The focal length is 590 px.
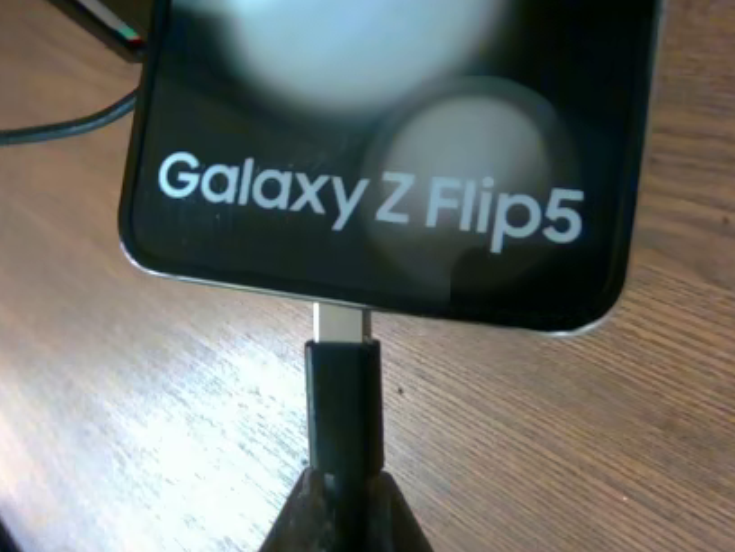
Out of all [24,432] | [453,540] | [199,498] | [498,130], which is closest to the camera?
[498,130]

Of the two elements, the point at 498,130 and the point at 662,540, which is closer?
the point at 498,130

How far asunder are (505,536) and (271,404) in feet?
0.359

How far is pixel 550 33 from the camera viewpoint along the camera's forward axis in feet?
0.244

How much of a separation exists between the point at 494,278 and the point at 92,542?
345 millimetres

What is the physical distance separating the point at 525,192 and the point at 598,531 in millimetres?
133

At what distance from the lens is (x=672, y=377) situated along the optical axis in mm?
157

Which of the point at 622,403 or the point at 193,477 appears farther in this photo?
the point at 193,477

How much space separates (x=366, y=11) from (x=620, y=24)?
3.3 centimetres

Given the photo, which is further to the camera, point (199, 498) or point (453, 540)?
point (199, 498)

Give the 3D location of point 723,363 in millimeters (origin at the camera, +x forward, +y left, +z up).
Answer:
(151, -92, -23)

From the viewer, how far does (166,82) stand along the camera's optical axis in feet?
0.279

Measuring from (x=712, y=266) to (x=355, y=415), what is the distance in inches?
4.37

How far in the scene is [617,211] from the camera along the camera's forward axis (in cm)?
7.2

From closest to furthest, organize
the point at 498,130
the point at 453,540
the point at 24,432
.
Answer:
the point at 498,130
the point at 453,540
the point at 24,432

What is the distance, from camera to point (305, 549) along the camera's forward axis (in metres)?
0.066

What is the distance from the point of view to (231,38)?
0.084 metres

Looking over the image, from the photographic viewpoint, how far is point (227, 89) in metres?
0.083

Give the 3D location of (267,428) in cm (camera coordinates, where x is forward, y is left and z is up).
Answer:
(24.8, 4.3, -6.5)

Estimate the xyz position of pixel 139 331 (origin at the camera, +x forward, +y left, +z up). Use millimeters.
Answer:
(308, 121, -29)

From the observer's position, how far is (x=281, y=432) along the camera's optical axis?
0.243 metres

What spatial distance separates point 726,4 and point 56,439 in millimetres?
394

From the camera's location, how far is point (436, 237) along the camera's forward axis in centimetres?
7.6
